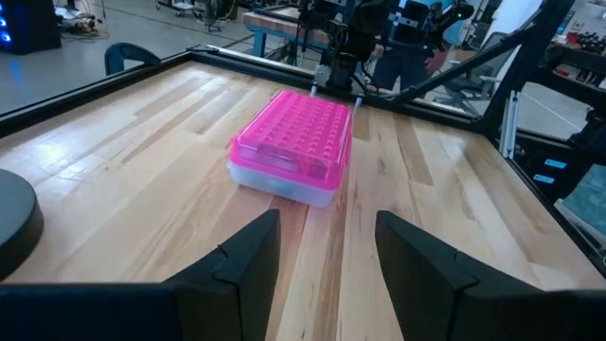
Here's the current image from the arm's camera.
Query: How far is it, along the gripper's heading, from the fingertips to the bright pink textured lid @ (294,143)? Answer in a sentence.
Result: In the gripper's forward direction, the gap from the tips to the bright pink textured lid @ (294,143) measures 237 millimetres.
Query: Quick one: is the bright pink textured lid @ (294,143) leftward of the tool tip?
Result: yes
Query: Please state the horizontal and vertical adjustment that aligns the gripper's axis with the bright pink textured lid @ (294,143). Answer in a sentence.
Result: In the gripper's own frame, pointing the fingers straight at the bright pink textured lid @ (294,143) calls for a shift of 24 millimetres left and 31 millimetres down.
